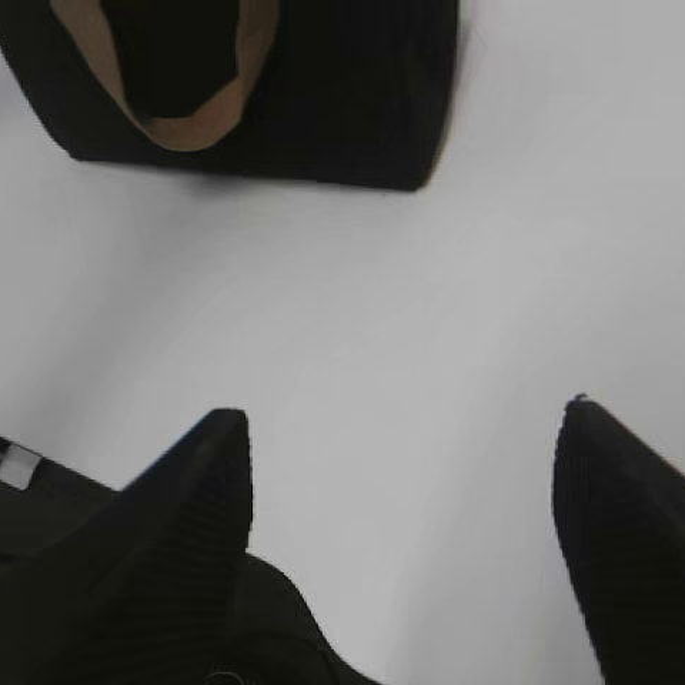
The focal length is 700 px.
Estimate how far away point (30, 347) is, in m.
0.41
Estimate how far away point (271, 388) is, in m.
0.38
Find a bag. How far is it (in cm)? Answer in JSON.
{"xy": [336, 100], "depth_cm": 38.2}
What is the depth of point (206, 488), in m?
0.10
